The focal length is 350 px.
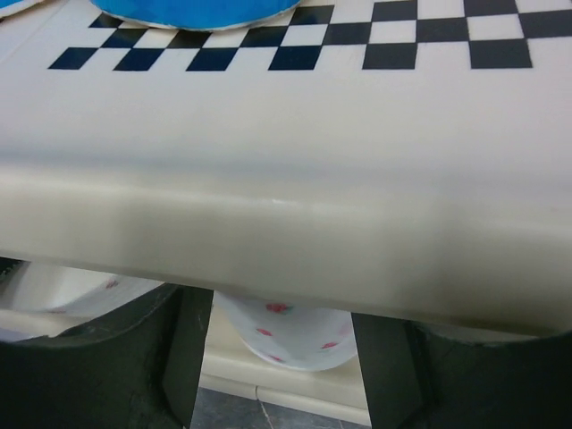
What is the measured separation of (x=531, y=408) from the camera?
46mm

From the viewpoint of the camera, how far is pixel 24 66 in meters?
0.108

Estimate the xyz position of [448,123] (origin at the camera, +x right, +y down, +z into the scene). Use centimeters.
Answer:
(3.2, -1.8, 6.8)

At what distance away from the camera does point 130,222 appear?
0.073 m

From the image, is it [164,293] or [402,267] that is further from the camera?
[164,293]

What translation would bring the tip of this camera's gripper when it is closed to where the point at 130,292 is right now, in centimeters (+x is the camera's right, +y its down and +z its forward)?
(-9.8, 2.9, 7.6)

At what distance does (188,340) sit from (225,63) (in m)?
0.082

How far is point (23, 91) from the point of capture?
0.326 feet

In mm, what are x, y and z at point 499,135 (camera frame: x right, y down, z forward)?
(40, -15, 65)

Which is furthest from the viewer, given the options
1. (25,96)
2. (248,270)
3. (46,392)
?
(25,96)

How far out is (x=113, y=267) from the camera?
0.081 m

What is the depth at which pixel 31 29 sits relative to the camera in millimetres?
122

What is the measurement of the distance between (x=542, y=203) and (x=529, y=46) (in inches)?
1.83

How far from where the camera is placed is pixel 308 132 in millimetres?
73

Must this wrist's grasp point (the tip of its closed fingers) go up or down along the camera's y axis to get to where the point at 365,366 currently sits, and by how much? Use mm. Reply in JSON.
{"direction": "down", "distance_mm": 31}

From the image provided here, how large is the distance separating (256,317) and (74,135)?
0.379 feet

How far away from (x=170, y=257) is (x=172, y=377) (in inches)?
1.48

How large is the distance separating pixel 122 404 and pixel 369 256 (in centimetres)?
5.3

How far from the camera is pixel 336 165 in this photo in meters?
0.066

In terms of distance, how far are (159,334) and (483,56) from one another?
9.9 cm

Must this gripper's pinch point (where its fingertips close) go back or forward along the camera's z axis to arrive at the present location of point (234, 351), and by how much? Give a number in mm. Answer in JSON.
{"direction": "forward", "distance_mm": 103}

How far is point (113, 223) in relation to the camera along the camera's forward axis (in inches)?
2.94

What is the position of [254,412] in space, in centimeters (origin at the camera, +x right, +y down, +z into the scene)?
(-3.8, 24.6, 43.3)

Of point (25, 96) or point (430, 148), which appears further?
point (25, 96)

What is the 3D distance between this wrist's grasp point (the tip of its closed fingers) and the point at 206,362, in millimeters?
147

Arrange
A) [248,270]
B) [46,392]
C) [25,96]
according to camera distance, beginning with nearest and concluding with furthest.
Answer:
[46,392]
[248,270]
[25,96]

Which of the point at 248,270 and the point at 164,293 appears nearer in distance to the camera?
the point at 248,270
